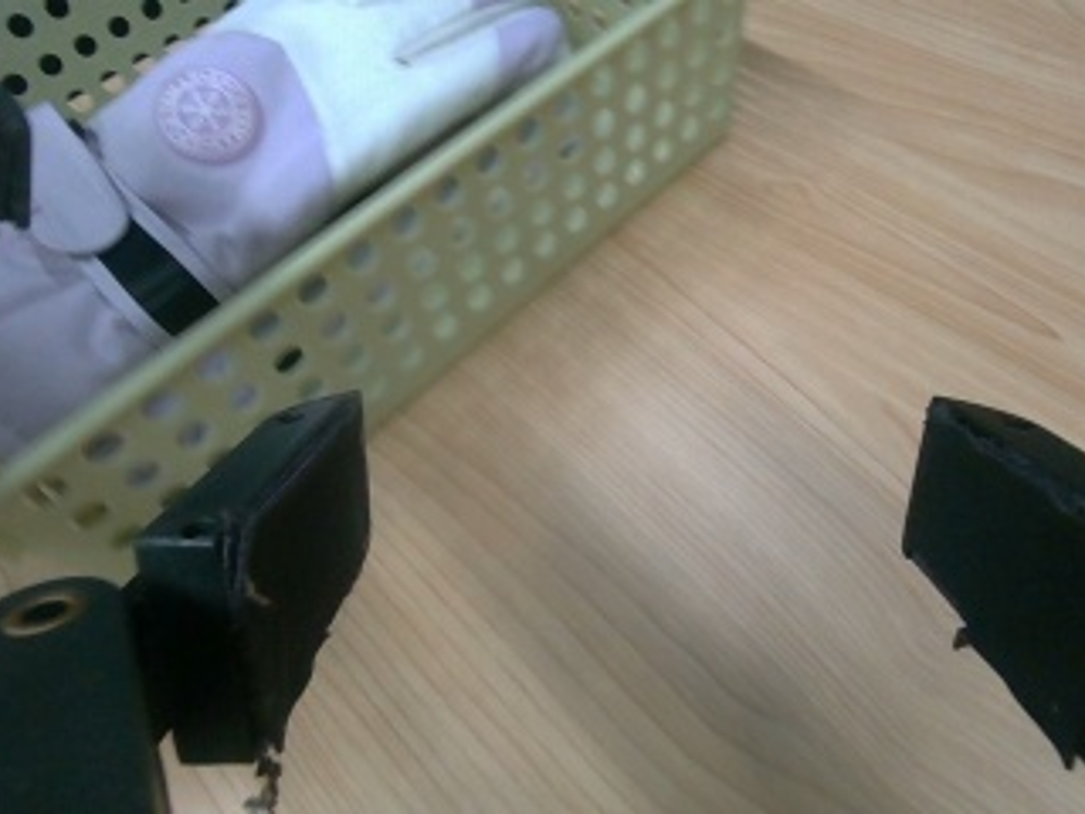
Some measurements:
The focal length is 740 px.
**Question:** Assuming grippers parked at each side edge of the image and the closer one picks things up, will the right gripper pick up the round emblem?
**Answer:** no

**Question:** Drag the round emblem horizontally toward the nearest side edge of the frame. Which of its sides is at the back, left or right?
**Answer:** right

